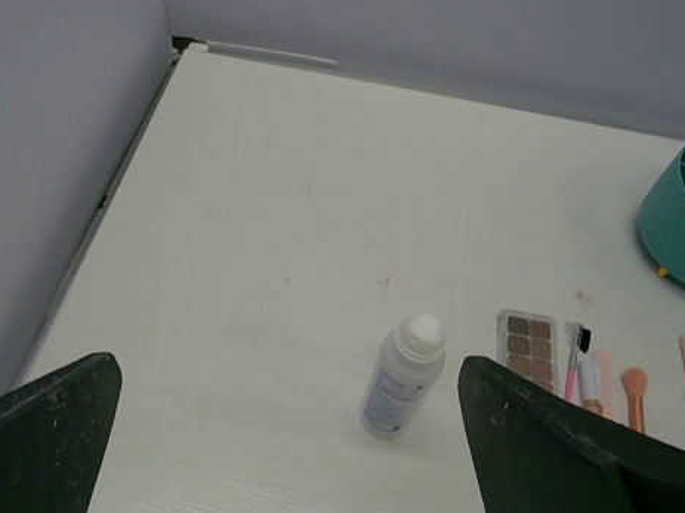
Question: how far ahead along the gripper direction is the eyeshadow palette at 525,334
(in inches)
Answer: around 9.1 inches

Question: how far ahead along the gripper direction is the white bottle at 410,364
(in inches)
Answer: around 4.5 inches

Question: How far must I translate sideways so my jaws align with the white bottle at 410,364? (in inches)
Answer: 2.6 inches right

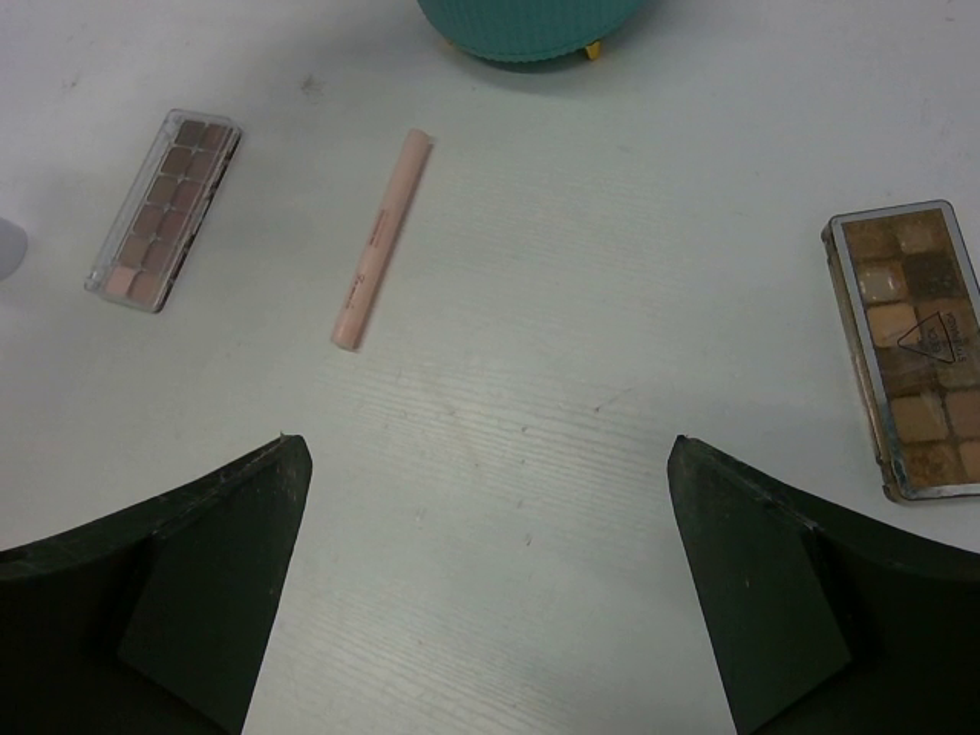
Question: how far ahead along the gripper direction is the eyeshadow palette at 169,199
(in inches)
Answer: around 9.3 inches

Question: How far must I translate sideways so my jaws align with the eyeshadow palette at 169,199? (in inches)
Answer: 7.7 inches left

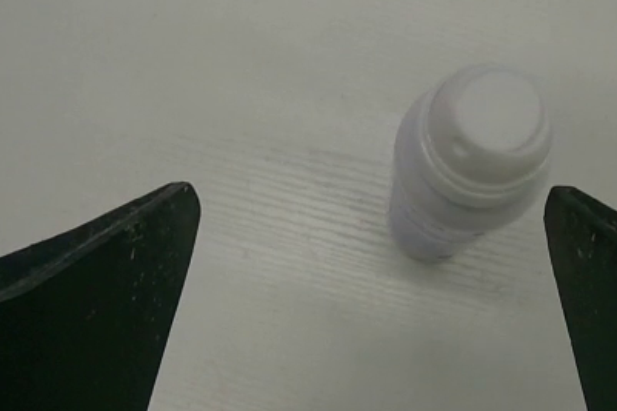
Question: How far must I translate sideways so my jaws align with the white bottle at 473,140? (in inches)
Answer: 0.9 inches right

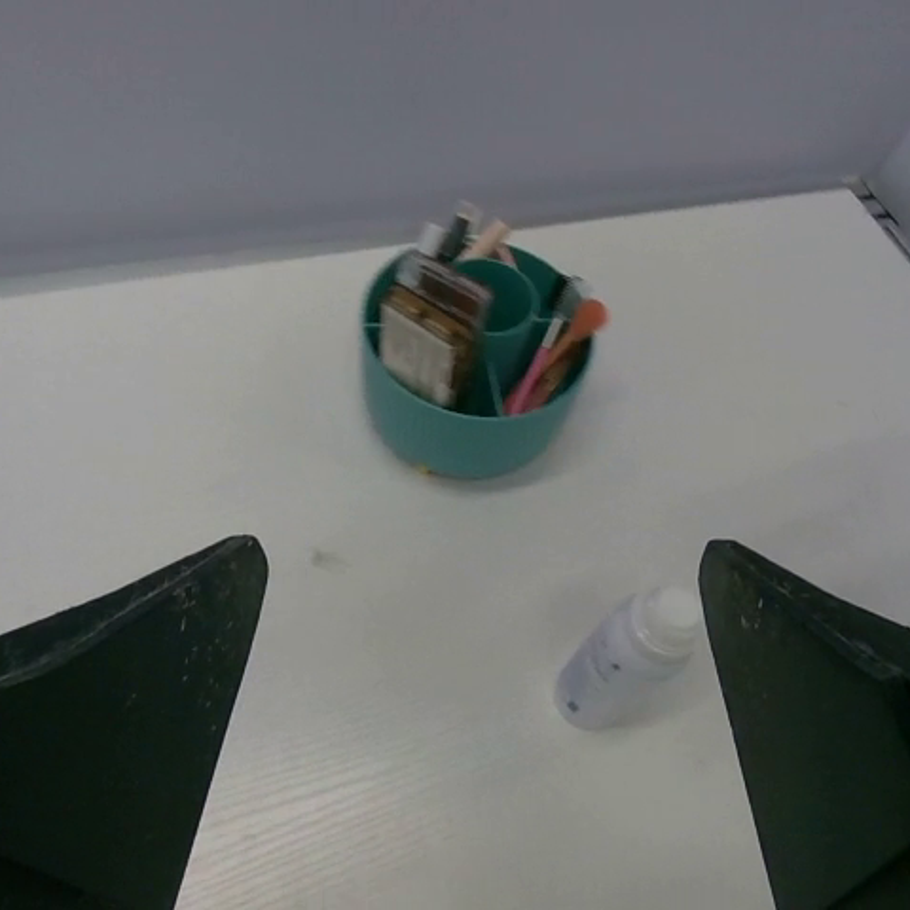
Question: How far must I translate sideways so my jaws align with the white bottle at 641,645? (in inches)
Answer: 2.5 inches right

